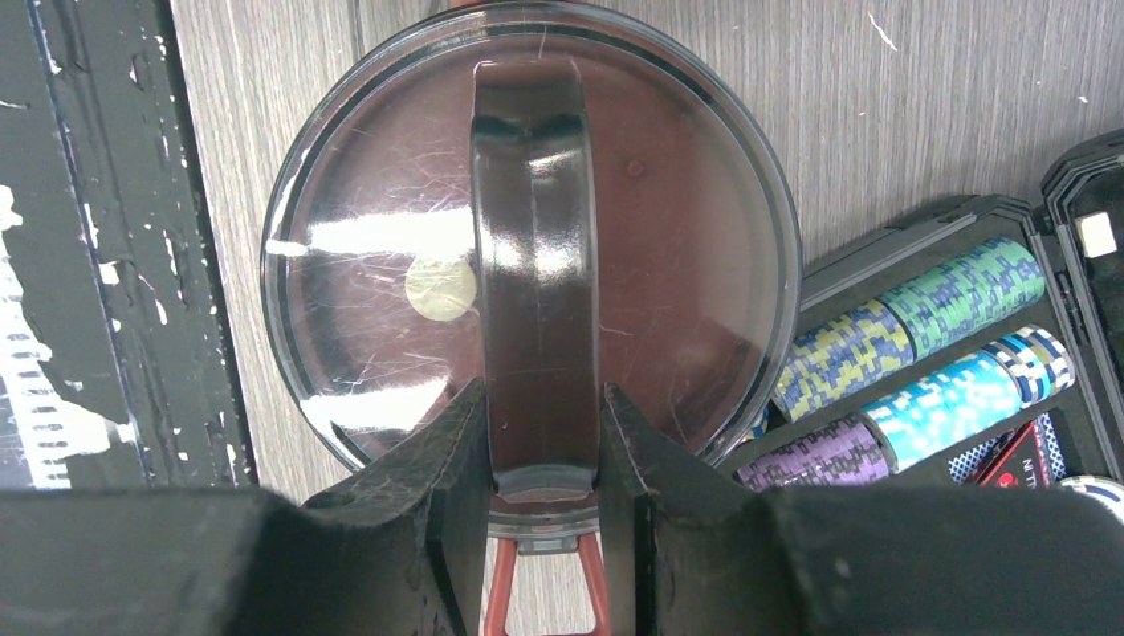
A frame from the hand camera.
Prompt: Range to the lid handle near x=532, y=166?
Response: The depth is 110 mm.

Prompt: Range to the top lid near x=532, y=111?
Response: The depth is 116 mm.

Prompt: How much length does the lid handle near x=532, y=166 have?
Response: Roughly 101 mm at its longest.

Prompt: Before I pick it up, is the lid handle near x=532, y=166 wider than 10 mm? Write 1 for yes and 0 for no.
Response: 1

